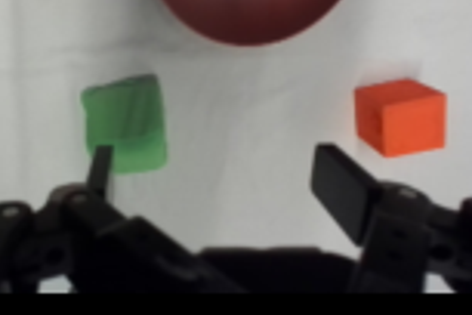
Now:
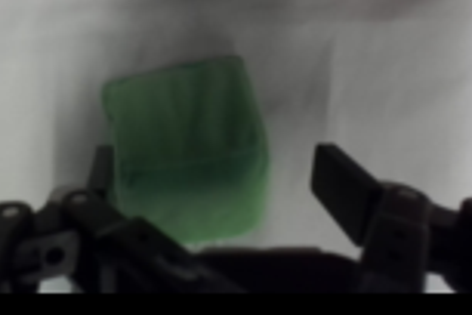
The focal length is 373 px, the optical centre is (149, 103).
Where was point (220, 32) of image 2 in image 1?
[146, 61]
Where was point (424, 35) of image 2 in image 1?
[259, 62]
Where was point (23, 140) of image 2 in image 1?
[41, 119]
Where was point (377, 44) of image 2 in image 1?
[233, 67]
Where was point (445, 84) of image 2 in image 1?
[270, 89]
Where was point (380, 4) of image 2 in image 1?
[235, 46]
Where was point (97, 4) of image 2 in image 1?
[77, 47]
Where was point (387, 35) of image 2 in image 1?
[238, 62]
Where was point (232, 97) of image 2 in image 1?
[147, 103]
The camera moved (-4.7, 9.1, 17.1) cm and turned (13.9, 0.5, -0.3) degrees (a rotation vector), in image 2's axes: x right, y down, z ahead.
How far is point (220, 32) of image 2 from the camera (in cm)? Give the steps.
Same point in image 1: (146, 61)
Lens distortion: small
With the camera's turn undone = (146, 61) rotated by (-13.9, -0.5, 0.3) degrees = (143, 152)
Parallax in y = 152 - 32 = 120 px
Pixels from centre = 152 - 103 = 49 px
Depth = (focal length · move down - pixels from centre · move ahead) / parallax = (373 · 9.1 - 49 · 17.1) / 120 = (3394.3 - 837.9) / 120 = 2556.4 / 120 = 21.3 cm
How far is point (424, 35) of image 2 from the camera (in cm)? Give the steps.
Same point in image 1: (259, 62)
Lens distortion: small
With the camera's turn undone = (259, 62) rotated by (-13.9, -0.5, 0.3) degrees = (256, 154)
Parallax in x = 256 - 424 = -168 px
Pixels from centre = 256 - 149 = 107 px
Depth = (focal length · move right - pixels from centre · move ahead) / parallax = (373 · (-4.7) - 107 · 17.1) / (-168) = (-1753.1 - 1829.7) / (-168) = -3582.8 / (-168) = 21.3 cm
